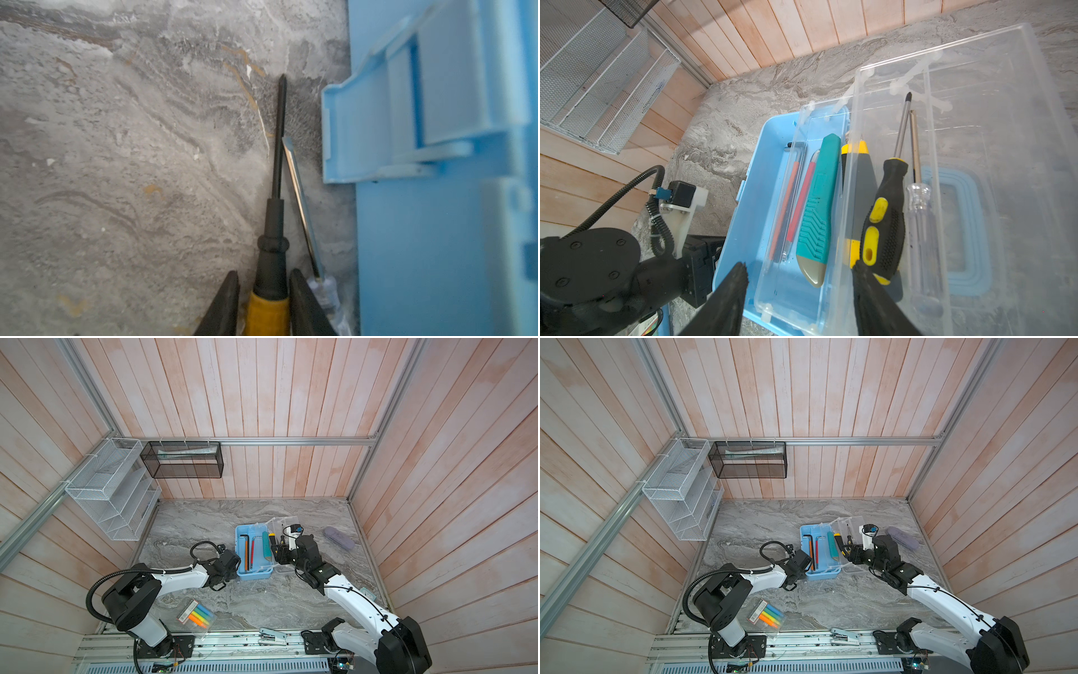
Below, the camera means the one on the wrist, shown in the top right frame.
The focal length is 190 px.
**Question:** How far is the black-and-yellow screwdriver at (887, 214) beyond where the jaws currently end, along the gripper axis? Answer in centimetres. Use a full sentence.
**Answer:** Depth-wise, along the approach, the black-and-yellow screwdriver at (887, 214) lies in front of the fingers by 3.7 cm.

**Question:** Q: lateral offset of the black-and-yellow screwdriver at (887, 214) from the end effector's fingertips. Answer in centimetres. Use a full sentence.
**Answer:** The lateral move that lines the hand up with the black-and-yellow screwdriver at (887, 214) is 6.4 cm right.

